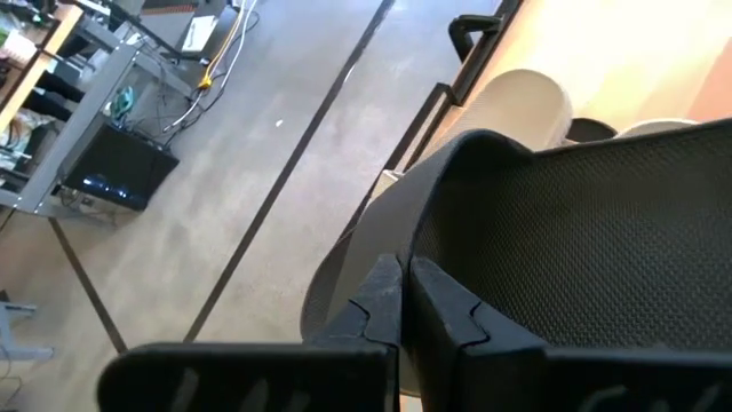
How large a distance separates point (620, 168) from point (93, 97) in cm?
287.0

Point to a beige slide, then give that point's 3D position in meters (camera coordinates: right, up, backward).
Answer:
(520, 98), at (0.117, 0.086, -0.285)

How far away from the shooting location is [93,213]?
105.33 inches

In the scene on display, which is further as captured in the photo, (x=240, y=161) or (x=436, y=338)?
(x=240, y=161)

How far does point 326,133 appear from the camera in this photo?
188.8cm

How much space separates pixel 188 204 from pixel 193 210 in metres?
0.09

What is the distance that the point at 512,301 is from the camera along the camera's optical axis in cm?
14.1

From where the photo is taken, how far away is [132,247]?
7.910 ft

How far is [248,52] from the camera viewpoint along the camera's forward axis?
253.9 centimetres

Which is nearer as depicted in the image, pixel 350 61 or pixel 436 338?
pixel 436 338

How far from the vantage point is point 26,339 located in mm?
2679

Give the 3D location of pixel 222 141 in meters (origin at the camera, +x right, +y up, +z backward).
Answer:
(-0.924, 0.431, -2.319)

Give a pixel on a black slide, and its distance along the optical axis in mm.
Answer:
(572,252), 138 mm

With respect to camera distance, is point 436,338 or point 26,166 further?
point 26,166

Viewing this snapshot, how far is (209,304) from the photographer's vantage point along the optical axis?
186.7cm

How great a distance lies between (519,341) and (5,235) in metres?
5.02

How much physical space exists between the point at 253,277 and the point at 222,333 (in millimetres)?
300

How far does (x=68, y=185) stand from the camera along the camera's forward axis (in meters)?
2.18

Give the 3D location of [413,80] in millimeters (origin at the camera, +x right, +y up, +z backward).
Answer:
(205, 604, -1728)
